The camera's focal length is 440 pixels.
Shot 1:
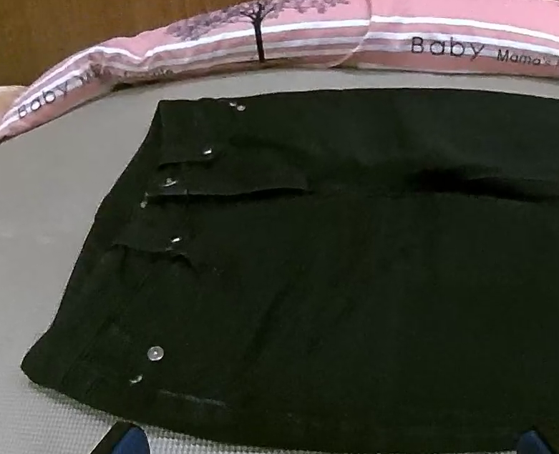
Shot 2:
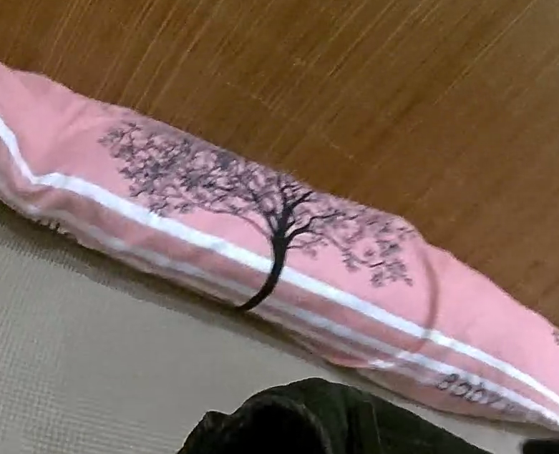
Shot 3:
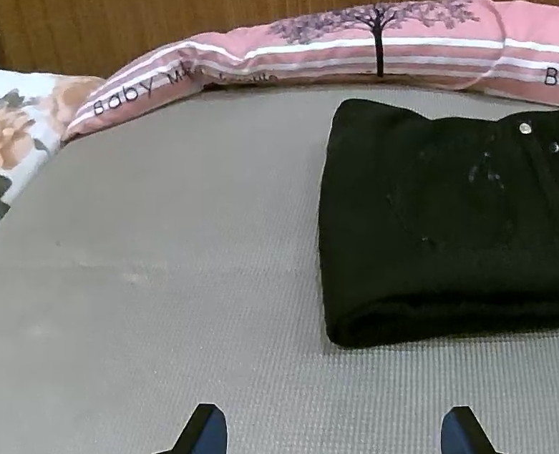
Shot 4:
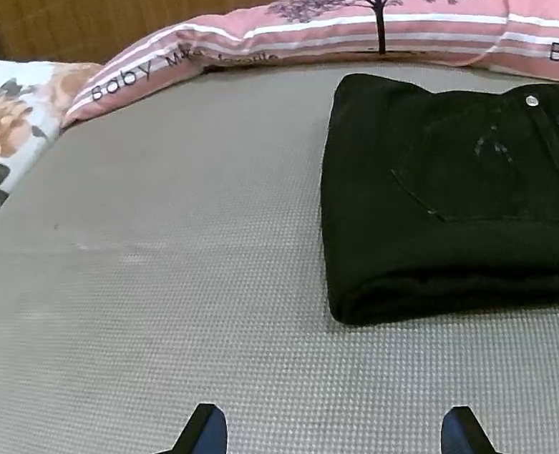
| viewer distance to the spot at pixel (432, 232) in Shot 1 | 11.7 inches |
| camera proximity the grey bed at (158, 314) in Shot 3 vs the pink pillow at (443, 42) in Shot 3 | the grey bed |
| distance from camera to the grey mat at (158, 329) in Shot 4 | 10.6 inches |
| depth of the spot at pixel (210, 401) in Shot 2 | 9.9 inches |
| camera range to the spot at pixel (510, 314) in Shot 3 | 8.6 inches |
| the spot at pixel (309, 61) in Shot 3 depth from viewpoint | 19.4 inches |
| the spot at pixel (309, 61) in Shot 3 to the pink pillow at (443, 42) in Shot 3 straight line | 6.1 inches |
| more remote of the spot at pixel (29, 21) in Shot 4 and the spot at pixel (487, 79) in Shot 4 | the spot at pixel (29, 21) in Shot 4 |
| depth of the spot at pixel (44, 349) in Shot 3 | 11.4 inches |
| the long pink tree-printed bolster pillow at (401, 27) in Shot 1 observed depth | 19.8 inches |
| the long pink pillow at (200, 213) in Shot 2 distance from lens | 10.8 inches |
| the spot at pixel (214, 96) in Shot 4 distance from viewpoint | 20.1 inches |
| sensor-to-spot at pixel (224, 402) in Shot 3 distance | 9.3 inches |
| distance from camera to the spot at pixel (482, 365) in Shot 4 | 8.0 inches |
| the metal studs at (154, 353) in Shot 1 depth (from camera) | 9.5 inches |
